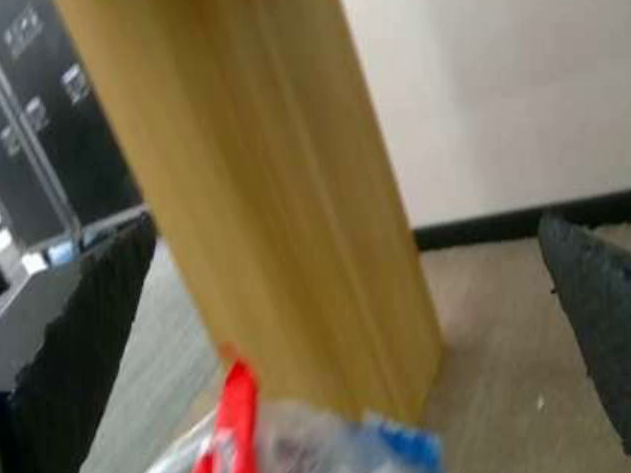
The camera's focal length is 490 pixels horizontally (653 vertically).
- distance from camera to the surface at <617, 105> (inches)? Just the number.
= 32.9
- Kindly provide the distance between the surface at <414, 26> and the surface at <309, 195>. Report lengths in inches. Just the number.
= 18.5
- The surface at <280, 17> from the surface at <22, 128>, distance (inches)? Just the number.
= 94.1
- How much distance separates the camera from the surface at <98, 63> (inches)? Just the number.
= 17.1
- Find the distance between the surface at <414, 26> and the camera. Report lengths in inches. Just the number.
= 38.1
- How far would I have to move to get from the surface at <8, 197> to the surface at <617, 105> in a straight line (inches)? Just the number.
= 123.1
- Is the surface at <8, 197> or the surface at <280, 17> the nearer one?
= surface at <280, 17>
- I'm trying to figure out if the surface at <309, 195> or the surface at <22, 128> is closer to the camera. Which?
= surface at <309, 195>
